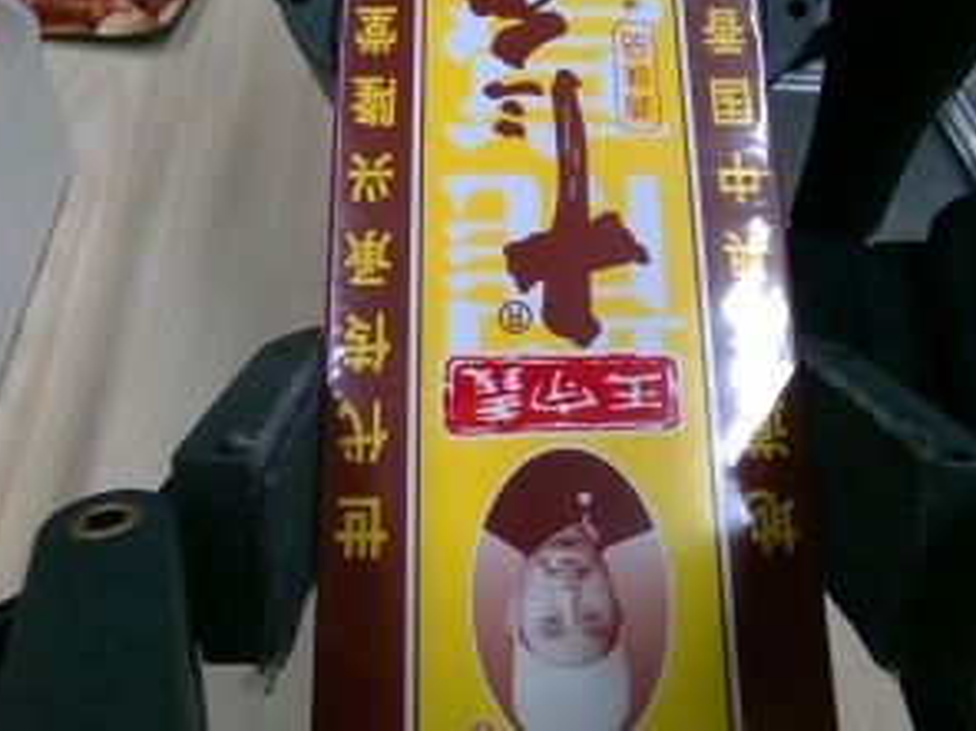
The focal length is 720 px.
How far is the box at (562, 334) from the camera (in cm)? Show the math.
Actual span ~ 5.5 cm
Edge pixels: (329, 334), (789, 334)
Span in the image = 789 - 329 = 460 px
Depth = focal length * actual span / span in the image = 720 * 5.5 / 460 = 8.6 cm
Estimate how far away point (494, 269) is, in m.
0.09
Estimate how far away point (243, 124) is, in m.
0.27
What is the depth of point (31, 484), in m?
0.18
